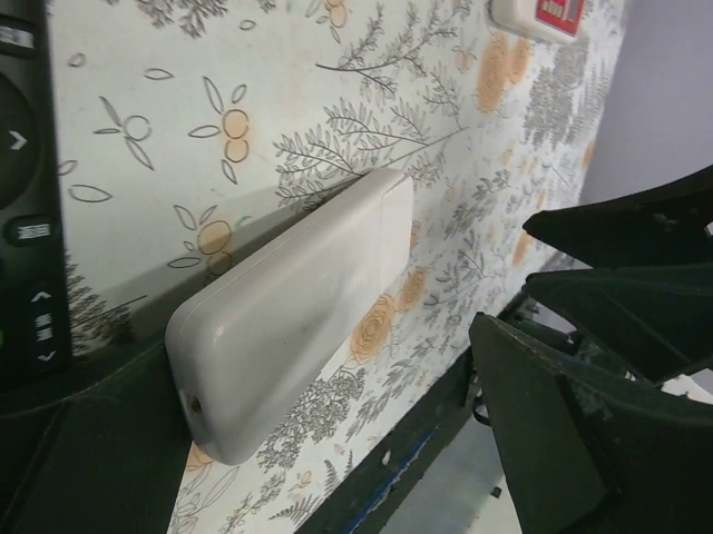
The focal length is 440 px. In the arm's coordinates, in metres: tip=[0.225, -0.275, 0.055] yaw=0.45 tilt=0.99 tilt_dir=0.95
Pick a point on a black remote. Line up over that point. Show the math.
Black remote: pixel (36, 338)
Spot straight below the gripper: (324, 315)
Offset right in the image ~ -0.078 m
Offset up in the image ~ 0.027 m, ignoring height (the point only appears below the landing spot because of the viewpoint)
Image right, in the arm's axes = (cos(yaw), sin(yaw)) = (cos(0.45), sin(0.45)) = (0.900, 0.435)
Image up, in the arm's axes = (-sin(yaw), cos(yaw)) = (-0.435, 0.900)
Move = offset right * image right + offset up * image up = -0.078 * (0.900, 0.435) + 0.027 * (-0.435, 0.900) = (-0.082, -0.010) m
Goal = tip + move = (0.225, -0.275) + (-0.082, -0.010) = (0.143, -0.285) m
Length of the move = sqrt((-0.082)**2 + (-0.010)**2) = 0.083 m
Already lined up (within 0.02 m)? 0.083 >= 0.02, so no
